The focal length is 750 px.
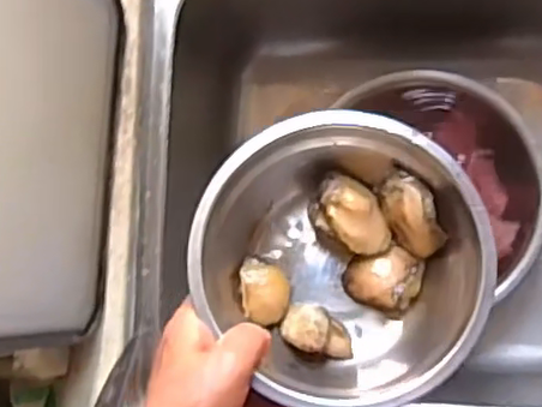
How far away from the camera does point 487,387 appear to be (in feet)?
2.35

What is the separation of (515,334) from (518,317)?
0.055ft

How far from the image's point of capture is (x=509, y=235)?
68.4 cm

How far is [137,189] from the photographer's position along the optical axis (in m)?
0.60

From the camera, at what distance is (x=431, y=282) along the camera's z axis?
48.0 cm

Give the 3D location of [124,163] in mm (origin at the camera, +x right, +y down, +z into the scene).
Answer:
(-115, -31, 591)

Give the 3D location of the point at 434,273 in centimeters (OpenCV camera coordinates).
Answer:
(10.4, 4.4, 47.9)

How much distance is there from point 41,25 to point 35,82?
36 mm

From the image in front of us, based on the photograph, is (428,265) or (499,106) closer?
(428,265)

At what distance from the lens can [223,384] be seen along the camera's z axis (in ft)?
1.30

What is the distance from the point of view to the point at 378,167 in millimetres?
489

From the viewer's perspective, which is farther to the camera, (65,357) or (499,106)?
(499,106)

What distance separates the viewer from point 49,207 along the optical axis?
0.51m

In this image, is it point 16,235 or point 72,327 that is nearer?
point 16,235

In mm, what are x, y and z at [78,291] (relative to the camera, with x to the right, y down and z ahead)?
(-138, 63, 542)

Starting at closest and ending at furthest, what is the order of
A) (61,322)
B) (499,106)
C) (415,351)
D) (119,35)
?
1. (415,351)
2. (61,322)
3. (119,35)
4. (499,106)

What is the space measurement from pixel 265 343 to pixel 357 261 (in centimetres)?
9.1

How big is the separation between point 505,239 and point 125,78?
14.36 inches

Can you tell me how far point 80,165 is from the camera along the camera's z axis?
0.54 meters

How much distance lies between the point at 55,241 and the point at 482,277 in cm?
28.3

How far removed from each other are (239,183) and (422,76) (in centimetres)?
30.6

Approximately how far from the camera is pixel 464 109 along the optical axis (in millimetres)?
699

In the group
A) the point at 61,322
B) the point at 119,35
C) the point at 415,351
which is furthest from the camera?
the point at 119,35
